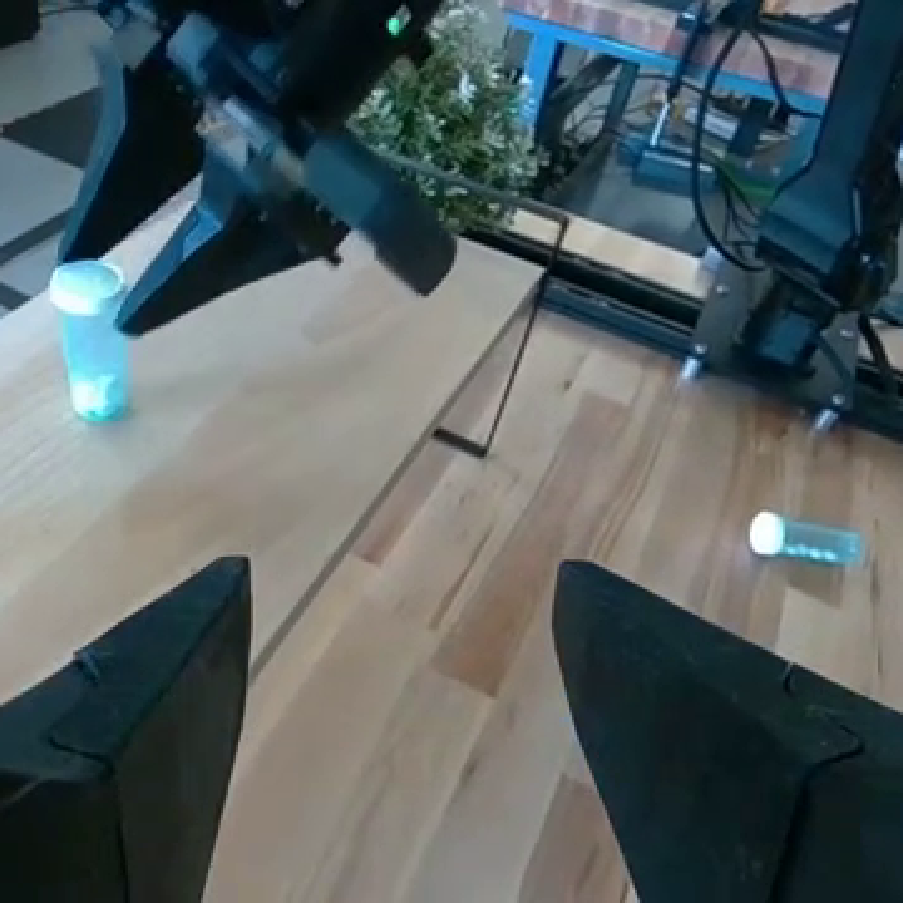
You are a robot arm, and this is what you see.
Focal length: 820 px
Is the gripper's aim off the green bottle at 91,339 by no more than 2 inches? No.
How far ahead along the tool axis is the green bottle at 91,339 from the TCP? Around 8.2 inches.
